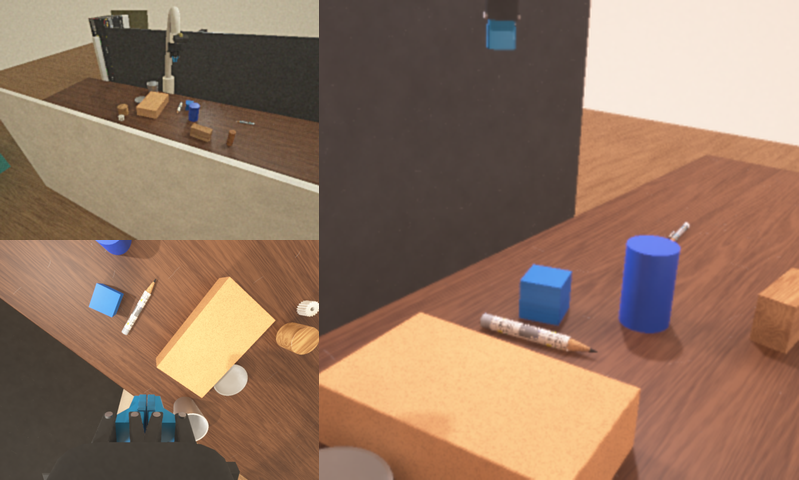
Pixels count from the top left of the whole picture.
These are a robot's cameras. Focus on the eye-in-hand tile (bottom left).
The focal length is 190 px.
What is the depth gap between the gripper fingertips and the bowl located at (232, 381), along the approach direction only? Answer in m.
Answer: 0.277 metres
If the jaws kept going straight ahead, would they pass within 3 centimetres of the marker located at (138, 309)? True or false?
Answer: false
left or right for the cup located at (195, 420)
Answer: right
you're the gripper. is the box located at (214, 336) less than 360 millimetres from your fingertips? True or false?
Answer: true
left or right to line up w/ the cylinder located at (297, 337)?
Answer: right
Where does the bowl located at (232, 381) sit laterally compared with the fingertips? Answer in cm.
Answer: right: 19.3 centimetres
